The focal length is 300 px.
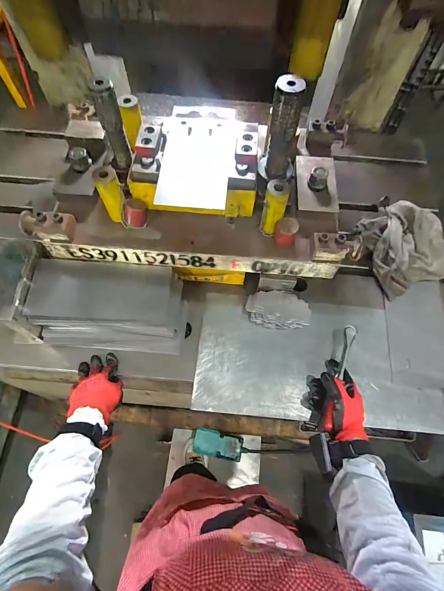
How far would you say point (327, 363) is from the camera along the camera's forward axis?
611mm

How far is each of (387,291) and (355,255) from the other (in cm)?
18.7

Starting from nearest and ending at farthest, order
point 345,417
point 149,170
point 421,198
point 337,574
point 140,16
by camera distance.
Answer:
point 337,574 < point 140,16 < point 345,417 < point 149,170 < point 421,198

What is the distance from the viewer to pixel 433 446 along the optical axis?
1464 mm

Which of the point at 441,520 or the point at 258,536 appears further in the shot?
the point at 441,520

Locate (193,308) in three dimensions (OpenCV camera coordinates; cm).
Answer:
(-6.3, 3.2, 67.4)

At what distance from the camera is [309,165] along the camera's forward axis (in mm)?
668

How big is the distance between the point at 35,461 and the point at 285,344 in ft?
1.584

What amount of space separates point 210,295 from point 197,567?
1.696 feet

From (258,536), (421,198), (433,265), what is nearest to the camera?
(258,536)

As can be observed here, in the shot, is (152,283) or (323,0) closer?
(323,0)

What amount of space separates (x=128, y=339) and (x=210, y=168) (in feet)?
1.195

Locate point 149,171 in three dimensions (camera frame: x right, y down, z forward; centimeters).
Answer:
(-12.9, -21.7, 56.8)

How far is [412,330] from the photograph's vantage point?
2.102 ft

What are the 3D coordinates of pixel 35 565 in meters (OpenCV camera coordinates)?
(-0.184, 0.267, 0.275)

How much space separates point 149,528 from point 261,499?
0.202 metres

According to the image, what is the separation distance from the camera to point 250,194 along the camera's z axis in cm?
59.0

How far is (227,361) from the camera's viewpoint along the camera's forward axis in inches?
24.27

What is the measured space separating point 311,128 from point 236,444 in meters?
1.123

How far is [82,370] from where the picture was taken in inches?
23.50

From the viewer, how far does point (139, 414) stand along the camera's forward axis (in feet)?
4.172

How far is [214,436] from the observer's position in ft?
3.930

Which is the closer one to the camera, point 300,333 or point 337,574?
point 337,574
